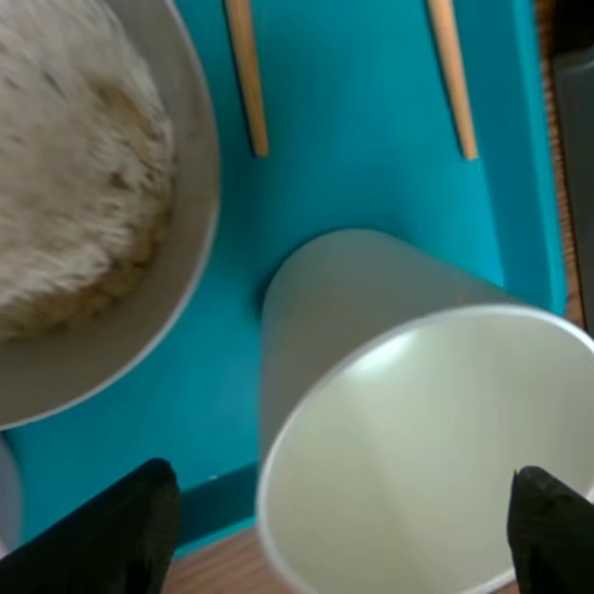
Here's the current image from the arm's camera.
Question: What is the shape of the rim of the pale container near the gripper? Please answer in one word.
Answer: Round

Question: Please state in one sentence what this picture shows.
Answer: The picture shows a close view from above of a pale cup, a bowl with whitish and brown contents, and two thin wooden sticks on a teal tray, with dark gripper fingers at the lower edge.

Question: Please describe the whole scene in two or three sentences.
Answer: A teal tray rests on a brown, wood-like surface and holds a bowl with whitish and brown contents, a pale cup and two thin wooden sticks. The open end of the cup faces the camera, between two black gripper fingers. A dark object is partly visible at the right edge.

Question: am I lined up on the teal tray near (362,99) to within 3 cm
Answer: no

